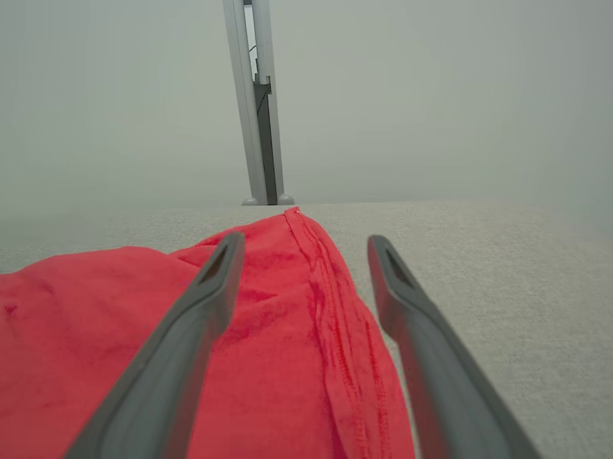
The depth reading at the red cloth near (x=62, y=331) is 8 inches.
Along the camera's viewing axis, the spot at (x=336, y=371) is 7 inches out.
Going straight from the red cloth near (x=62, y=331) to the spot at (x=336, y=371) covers 7 inches.
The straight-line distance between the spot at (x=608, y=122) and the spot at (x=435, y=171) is 15 inches.
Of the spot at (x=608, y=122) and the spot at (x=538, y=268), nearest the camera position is the spot at (x=538, y=268).
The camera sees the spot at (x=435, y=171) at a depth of 29 inches.
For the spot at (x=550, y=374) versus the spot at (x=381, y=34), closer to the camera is the spot at (x=550, y=374).
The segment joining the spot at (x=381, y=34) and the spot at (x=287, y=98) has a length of 8 inches.
